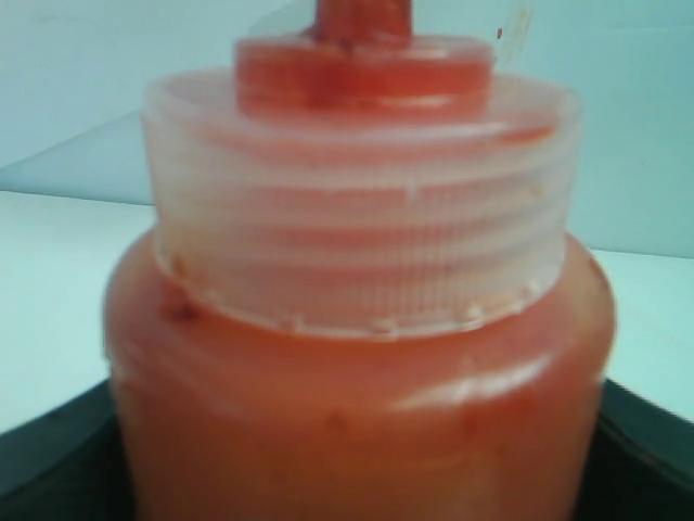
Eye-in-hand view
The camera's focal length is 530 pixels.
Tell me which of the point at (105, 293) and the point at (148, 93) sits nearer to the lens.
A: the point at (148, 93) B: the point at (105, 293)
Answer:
B
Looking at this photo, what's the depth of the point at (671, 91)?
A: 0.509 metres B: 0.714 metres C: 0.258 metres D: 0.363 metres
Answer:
D
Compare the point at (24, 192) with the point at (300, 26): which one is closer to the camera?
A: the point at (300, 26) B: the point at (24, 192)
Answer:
A
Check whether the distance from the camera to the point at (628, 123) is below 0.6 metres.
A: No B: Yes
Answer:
B
